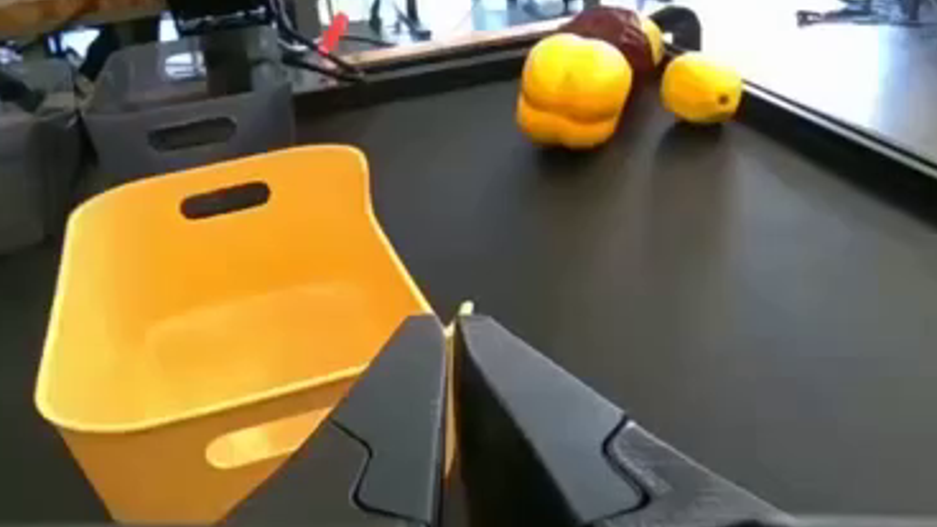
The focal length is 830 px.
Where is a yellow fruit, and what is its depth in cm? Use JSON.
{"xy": [704, 85], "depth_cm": 57.3}
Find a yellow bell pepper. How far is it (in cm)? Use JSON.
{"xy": [579, 72], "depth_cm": 55.2}
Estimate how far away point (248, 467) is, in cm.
24.6
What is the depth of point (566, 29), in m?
0.640
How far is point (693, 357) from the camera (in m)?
0.362
